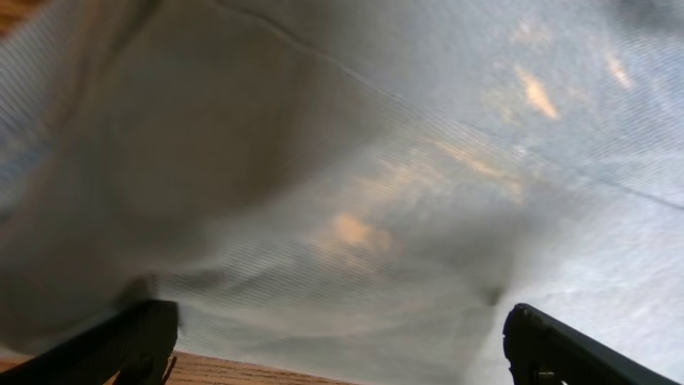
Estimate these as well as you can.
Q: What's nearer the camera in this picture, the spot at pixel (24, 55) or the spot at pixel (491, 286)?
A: The spot at pixel (24, 55).
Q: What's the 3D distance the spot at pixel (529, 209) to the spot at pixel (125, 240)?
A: 11.3 centimeters.
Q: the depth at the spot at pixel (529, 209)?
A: 9.9 centimeters.
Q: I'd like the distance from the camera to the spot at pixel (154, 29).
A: 7.6 centimeters.
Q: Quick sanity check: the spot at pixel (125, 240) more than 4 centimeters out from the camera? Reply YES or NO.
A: YES.
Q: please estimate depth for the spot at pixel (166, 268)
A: 9.7 centimeters.
